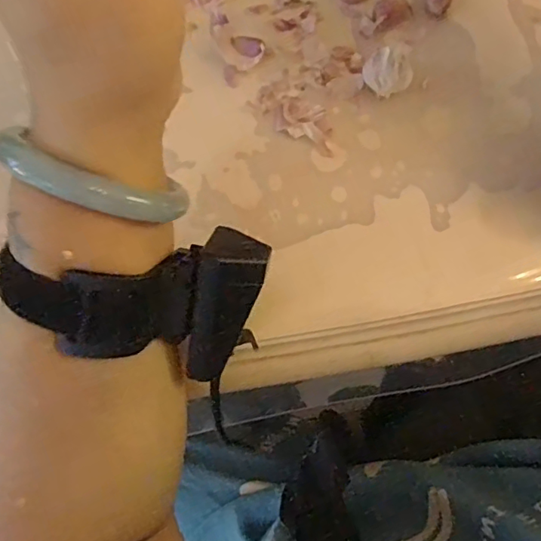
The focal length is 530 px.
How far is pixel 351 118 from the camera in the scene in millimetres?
308

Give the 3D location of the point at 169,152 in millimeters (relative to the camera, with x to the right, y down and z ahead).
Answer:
(-58, -71, 316)

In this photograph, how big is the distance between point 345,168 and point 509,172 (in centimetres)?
9.6

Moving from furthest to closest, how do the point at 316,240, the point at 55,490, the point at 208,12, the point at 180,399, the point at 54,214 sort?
the point at 208,12 → the point at 316,240 → the point at 180,399 → the point at 55,490 → the point at 54,214

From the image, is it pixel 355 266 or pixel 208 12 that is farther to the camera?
pixel 208 12

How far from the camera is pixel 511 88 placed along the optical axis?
302mm

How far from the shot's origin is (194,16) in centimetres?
33.1

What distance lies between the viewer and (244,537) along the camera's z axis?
1.591ft

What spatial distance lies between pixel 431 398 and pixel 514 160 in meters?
0.256

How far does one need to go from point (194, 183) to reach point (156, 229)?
0.100m

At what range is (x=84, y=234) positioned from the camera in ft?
0.661

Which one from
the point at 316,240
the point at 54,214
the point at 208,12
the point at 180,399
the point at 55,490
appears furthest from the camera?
the point at 208,12

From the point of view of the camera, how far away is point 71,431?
9.02 inches

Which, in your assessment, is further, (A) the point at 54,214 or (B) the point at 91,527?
(B) the point at 91,527

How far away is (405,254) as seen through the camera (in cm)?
29.5

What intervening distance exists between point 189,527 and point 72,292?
0.395 m

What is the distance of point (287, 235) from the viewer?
0.984 ft

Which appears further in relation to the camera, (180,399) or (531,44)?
(531,44)

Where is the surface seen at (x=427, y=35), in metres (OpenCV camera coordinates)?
(0.098, -0.146, 0.315)

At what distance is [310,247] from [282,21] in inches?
5.74

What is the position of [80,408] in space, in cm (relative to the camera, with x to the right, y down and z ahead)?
(-7.7, 5.7, 22.8)

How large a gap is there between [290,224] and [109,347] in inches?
4.88

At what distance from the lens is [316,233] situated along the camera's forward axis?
11.79 inches
